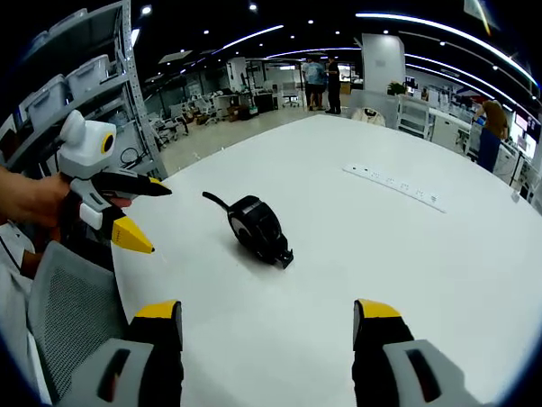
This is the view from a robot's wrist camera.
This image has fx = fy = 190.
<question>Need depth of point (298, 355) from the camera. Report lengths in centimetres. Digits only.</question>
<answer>16.4</answer>
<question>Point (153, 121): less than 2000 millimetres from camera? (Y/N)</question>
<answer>N</answer>
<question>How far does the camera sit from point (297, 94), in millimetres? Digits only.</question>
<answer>5209</answer>
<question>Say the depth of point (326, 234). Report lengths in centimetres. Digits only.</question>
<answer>30.8</answer>
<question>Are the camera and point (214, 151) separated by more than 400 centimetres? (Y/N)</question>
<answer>N</answer>
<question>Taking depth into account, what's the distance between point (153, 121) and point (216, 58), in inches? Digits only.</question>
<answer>129.3</answer>
